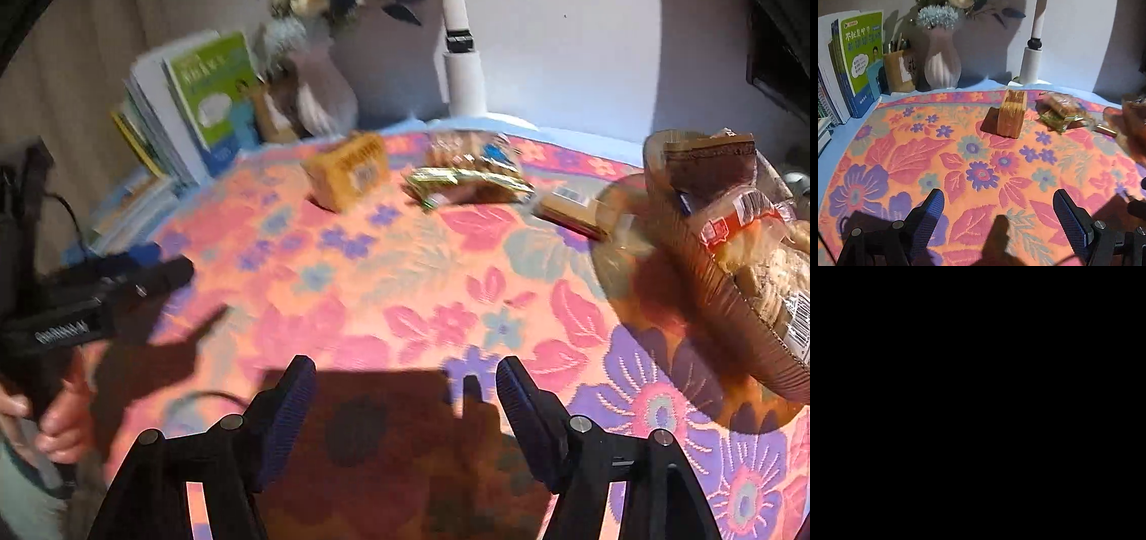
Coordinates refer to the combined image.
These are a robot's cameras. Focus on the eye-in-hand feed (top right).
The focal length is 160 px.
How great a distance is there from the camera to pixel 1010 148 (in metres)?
0.234

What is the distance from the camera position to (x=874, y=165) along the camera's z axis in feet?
0.641

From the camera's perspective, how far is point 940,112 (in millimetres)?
301

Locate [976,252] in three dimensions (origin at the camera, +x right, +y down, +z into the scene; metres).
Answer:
(-0.008, 0.113, 0.123)

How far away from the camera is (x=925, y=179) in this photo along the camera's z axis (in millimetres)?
186

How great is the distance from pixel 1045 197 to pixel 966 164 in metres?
0.109

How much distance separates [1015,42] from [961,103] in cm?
24.4

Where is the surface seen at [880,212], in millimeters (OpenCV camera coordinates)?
(-122, 88, 146)

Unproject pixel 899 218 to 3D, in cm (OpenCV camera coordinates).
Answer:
(-9.4, 9.1, 14.4)

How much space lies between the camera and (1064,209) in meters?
0.082

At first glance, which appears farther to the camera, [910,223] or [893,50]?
[893,50]

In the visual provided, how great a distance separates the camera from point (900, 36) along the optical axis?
0.312 meters

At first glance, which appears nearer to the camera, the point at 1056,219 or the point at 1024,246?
the point at 1024,246

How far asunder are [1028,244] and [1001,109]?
0.573 ft

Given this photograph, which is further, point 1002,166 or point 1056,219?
point 1002,166

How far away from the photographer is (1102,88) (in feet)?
1.485

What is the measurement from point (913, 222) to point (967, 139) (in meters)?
0.181

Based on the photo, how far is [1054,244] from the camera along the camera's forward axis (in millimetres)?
124

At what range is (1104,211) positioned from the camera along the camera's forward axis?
146 millimetres

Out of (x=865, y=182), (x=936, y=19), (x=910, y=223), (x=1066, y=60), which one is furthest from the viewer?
(x=1066, y=60)

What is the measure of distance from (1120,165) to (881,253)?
333 mm

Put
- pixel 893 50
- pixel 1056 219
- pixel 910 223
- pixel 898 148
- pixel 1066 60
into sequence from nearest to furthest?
pixel 910 223
pixel 1056 219
pixel 898 148
pixel 893 50
pixel 1066 60

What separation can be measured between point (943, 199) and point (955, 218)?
0.055 meters
